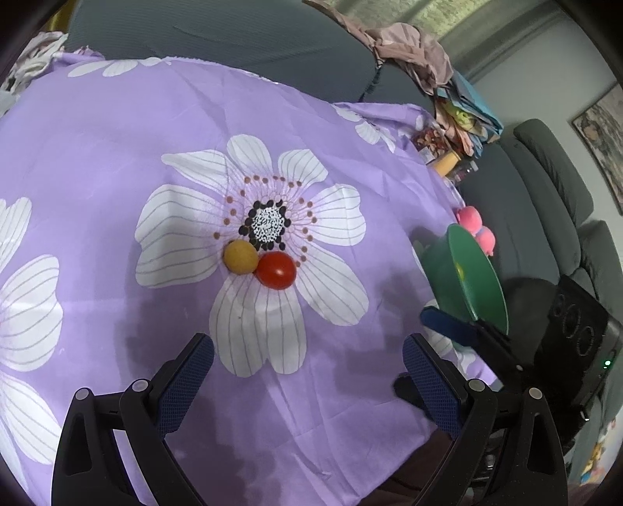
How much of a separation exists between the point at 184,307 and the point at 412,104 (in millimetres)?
735

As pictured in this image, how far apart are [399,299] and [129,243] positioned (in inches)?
10.42

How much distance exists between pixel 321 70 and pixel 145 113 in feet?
1.423

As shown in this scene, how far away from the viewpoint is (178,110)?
0.692ft

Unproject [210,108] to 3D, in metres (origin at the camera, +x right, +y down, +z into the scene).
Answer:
(-0.128, -0.203, 0.237)

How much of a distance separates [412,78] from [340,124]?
0.375 metres

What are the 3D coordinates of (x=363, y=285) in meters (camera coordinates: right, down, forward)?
(0.057, 0.020, 0.250)

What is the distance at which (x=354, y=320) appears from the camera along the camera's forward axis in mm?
232

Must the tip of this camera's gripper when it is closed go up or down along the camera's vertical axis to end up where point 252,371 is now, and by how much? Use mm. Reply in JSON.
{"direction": "down", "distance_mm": 40}

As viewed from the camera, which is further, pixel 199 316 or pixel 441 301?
pixel 441 301

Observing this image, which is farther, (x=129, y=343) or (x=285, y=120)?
(x=285, y=120)

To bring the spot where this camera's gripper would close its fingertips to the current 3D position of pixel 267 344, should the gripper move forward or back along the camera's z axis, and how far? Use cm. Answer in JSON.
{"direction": "forward", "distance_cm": 4.7}

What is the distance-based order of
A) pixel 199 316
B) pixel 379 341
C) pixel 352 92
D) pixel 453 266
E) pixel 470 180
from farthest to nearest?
pixel 470 180, pixel 352 92, pixel 453 266, pixel 379 341, pixel 199 316

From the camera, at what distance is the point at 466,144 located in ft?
2.137

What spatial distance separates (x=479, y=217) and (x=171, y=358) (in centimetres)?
81.1

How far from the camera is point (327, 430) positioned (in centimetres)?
15.7

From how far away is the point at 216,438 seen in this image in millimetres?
115

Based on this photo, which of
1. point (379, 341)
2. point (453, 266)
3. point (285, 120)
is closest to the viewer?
point (379, 341)

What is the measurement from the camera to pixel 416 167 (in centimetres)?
52.4

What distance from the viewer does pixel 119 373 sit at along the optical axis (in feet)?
0.319

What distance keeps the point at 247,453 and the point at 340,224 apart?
9.19 inches

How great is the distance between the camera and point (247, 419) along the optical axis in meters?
0.134

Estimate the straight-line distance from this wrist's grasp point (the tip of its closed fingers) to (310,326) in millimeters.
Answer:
78

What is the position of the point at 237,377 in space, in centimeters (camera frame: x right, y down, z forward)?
(-5.0, 7.6, 14.7)

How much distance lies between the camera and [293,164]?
0.250 m

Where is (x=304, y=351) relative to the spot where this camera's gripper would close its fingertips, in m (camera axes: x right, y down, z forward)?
(-0.004, 0.035, 0.061)

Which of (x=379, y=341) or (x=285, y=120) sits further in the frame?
(x=285, y=120)
